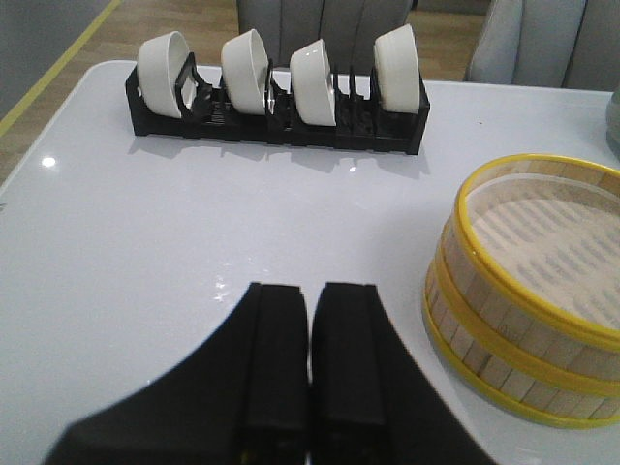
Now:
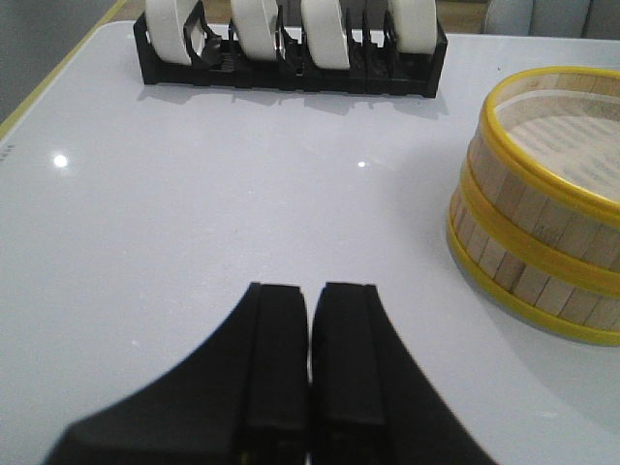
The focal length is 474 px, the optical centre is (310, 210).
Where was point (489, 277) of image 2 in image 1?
[459, 359]
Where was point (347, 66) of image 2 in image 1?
[333, 123]
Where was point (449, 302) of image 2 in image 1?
hidden
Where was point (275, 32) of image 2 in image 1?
[264, 86]
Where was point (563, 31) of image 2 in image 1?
[545, 76]
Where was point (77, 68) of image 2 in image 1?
[70, 115]
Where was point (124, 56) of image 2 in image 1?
[116, 102]
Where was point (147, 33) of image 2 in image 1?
[139, 88]
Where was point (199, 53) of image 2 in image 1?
[189, 105]
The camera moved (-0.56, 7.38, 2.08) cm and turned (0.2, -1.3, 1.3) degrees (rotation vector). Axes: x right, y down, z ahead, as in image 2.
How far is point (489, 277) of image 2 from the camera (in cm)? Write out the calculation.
Same point in image 1: (459, 359)
Lens distortion: small
Without the rotation = (459, 359) rotated by (-0.2, 1.3, -1.3) degrees = (474, 358)
Parallax in y = 358 - 277 = 81 px
Pixels from centre = 358 - 210 = 148 px
Depth = (focal length * move down - pixels from centre * move ahead) / parallax = (474 * 7.38 - 148 * 2.08) / 81 = (3498.12 - 307.84) / 81 = 3190.28 / 81 = 39.4 cm
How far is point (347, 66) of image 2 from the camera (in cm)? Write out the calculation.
Same point in image 1: (333, 123)
Lens distortion: small
Without the rotation = (333, 123) rotated by (-0.2, 1.3, -1.3) degrees = (342, 124)
Parallax in y = 124 - 66 = 58 px
Pixels from centre = 124 - 210 = -86 px
Depth = (focal length * move down - pixels from centre * move ahead) / parallax = (474 * 7.38 - (-86) * 2.08) / 58 = (3498.12 - (-178.88)) / 58 = 3677 / 58 = 63.4 cm
